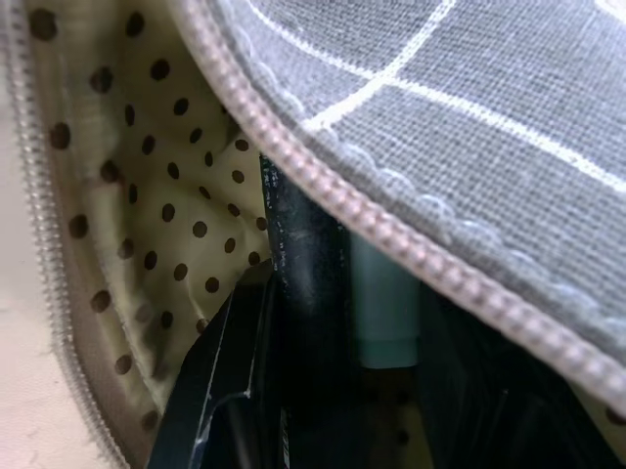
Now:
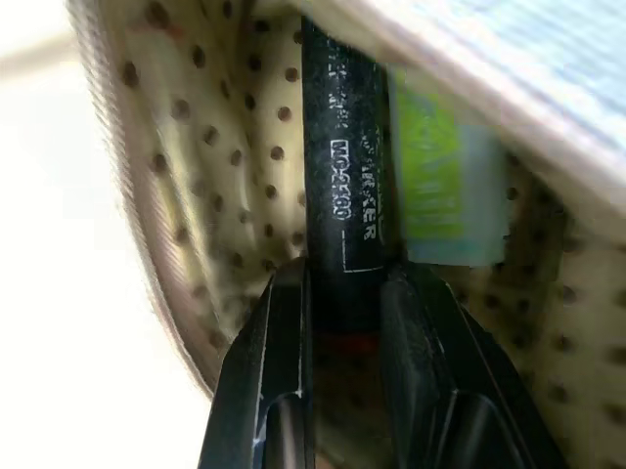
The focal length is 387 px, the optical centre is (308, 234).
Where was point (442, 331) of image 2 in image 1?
on the gripper
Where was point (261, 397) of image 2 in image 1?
on the gripper
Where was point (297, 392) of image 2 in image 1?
on the gripper
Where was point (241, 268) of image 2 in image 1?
on the gripper
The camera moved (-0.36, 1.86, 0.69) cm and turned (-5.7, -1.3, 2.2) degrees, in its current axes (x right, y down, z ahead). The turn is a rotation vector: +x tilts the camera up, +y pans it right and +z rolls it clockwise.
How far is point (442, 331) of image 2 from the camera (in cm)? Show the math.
In image 1: it moves with the camera, so can't triangulate
Depth by eye: about 6.5 cm
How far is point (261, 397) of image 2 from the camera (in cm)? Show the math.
In image 1: it moves with the camera, so can't triangulate
Depth by eye: about 5.8 cm
